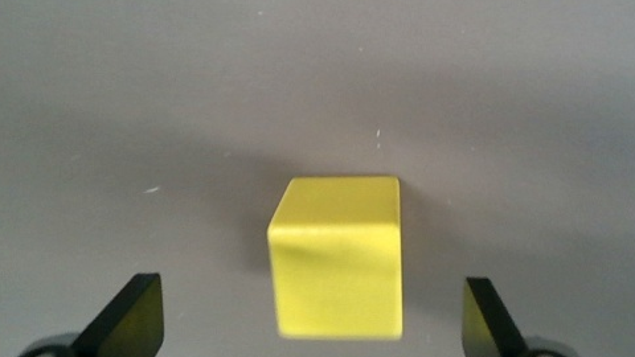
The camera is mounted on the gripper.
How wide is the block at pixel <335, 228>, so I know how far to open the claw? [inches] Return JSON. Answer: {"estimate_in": 1.9}
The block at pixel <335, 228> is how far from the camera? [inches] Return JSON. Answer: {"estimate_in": 7.5}
